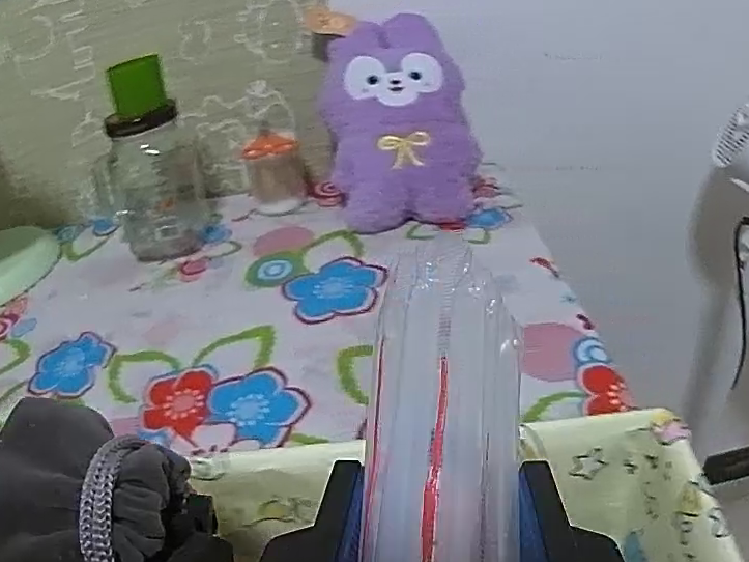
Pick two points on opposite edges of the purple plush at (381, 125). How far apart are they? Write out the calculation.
Real span ≈ 12.2 cm
Opposite edges: (334, 134), (464, 111)
Apparent span = √((464 - 334)² + (134 - 111)²) = 132 px
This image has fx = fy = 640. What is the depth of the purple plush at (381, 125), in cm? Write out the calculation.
Distance from the camera = focal length × real span / apparent span = 640 × 12.2 / 132 = 59.2 cm
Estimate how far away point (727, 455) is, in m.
1.125
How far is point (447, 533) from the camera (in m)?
0.095
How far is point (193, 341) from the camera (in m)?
0.453
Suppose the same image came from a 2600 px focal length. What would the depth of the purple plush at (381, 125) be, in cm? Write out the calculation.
Distance from the camera = focal length × real span / apparent span = 2600 × 12.2 / 132 = 240.3 cm
